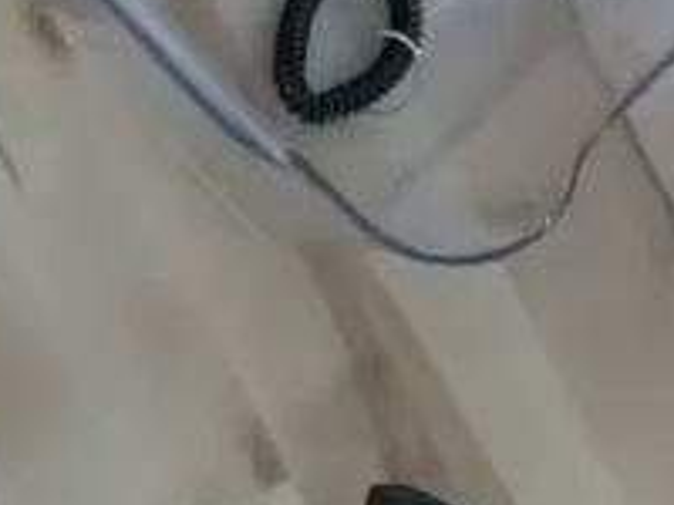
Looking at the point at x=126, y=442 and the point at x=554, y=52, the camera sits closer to the point at x=126, y=442.
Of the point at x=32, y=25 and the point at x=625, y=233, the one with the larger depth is the point at x=625, y=233.
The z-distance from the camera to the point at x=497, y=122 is 36.1 centimetres.
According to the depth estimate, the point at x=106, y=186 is 32.4 centimetres from the camera.
